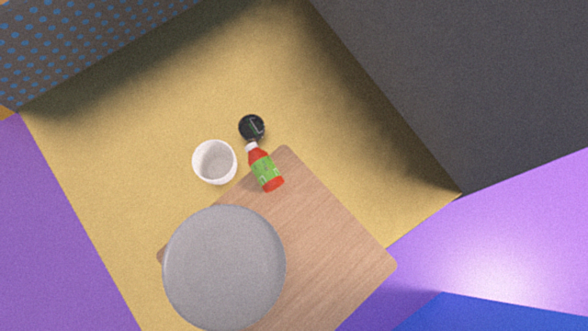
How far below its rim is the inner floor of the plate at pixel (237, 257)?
1.8 centimetres
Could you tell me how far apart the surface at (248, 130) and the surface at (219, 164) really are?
10.8 centimetres
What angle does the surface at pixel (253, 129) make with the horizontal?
0°
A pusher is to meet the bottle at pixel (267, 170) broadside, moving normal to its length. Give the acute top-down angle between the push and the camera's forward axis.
59°
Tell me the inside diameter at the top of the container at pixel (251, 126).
6.1 centimetres
